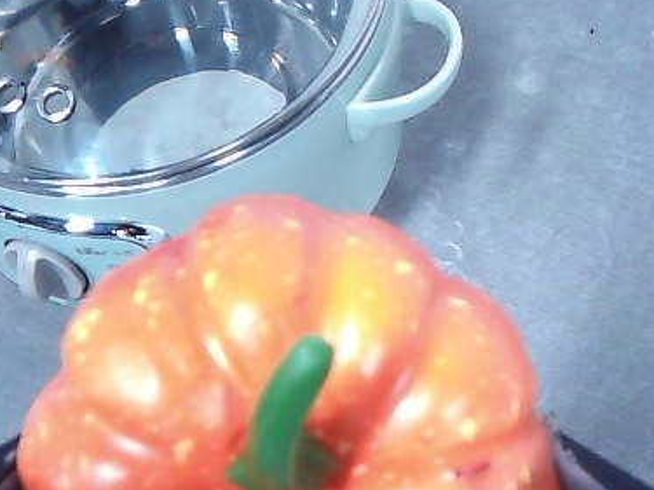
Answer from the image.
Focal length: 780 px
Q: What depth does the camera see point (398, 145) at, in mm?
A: The camera is 440 mm from point (398, 145).
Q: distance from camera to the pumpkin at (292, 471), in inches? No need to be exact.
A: Roughly 4 in.
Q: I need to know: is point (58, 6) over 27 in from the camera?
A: no
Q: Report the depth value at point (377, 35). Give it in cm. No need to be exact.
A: Roughly 35 cm from the viewpoint.
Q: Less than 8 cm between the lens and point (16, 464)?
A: no
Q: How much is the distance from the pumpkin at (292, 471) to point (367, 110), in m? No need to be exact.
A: approx 0.26 m
